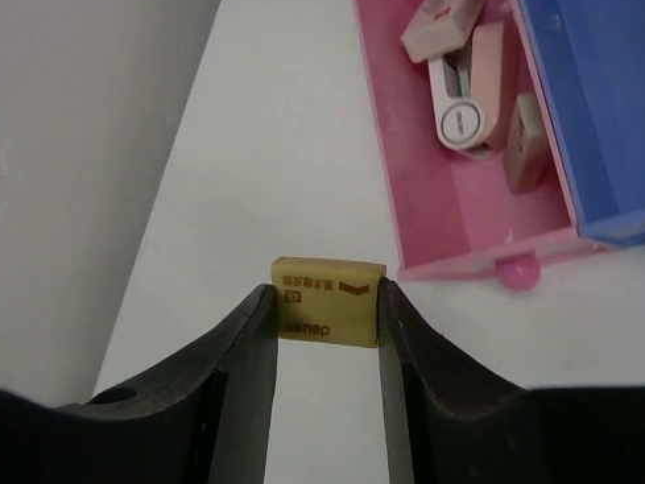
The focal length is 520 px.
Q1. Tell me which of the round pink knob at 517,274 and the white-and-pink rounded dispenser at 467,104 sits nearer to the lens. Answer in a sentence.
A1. Of the round pink knob at 517,274 and the white-and-pink rounded dispenser at 467,104, the lower depth value goes to the round pink knob.

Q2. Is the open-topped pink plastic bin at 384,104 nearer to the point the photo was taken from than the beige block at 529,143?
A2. no

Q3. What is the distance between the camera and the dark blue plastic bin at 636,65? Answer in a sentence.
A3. The depth of the dark blue plastic bin at 636,65 is 22.7 centimeters.

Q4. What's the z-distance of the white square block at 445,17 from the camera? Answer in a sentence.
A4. From the look of it, the white square block at 445,17 is 24.2 centimeters from the camera.

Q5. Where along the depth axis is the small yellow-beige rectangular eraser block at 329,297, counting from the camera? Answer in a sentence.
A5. Seen from the camera, the small yellow-beige rectangular eraser block at 329,297 lies at a depth of 14.4 centimeters.

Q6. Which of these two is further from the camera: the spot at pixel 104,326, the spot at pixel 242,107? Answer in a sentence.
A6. Checking the spot at pixel 104,326 against the spot at pixel 242,107, the farther from the camera turns out to be the spot at pixel 104,326.

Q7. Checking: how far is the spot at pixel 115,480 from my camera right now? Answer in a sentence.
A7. The camera's distance to the spot at pixel 115,480 comes out to 4.5 centimeters.

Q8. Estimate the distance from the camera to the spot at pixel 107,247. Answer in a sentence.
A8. Relative to the camera, the spot at pixel 107,247 sits at a depth of 52.4 centimeters.

